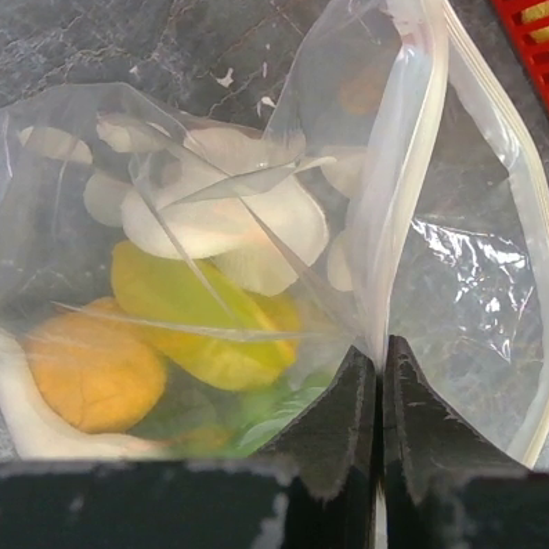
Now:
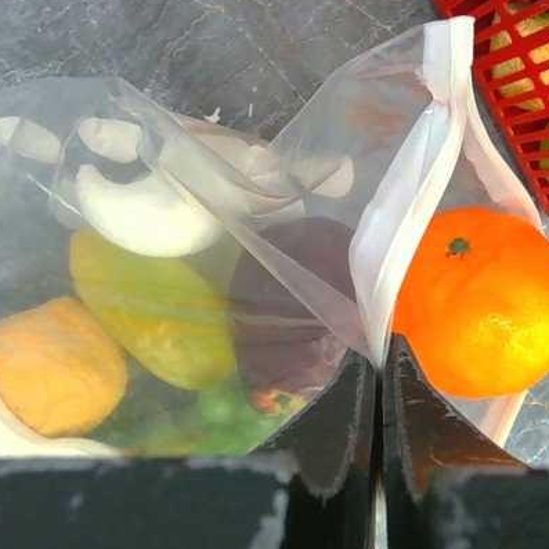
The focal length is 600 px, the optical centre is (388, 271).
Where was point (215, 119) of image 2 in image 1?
[227, 82]
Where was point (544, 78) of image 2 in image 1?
out of view
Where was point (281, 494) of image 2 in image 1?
on the gripper
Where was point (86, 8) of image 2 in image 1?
out of view
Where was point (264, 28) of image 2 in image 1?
out of view
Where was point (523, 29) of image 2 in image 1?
out of view
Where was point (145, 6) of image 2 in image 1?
out of view
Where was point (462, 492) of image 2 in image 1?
on the gripper
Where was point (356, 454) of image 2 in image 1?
on the gripper
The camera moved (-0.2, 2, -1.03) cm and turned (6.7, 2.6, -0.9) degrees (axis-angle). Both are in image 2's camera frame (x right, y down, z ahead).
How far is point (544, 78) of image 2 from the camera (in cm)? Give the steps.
In image 1: out of view, so can't triangulate
Depth ≈ 37.4 cm
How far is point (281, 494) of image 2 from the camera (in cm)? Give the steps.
In image 1: it moves with the camera, so can't triangulate
Depth ≈ 3.4 cm
